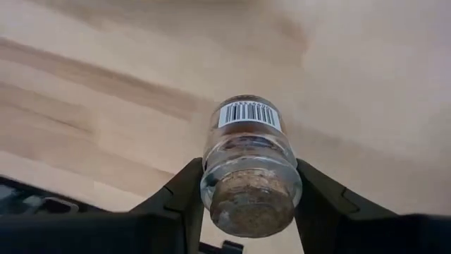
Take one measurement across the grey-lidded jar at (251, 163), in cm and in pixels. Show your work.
Actual size ≈ 6.2 cm
Opposite edges: (251, 95), (251, 237)
Size in the image = 237 - 95 = 142 px
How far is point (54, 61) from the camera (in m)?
0.211
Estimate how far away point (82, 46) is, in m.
0.200
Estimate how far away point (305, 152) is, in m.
0.208
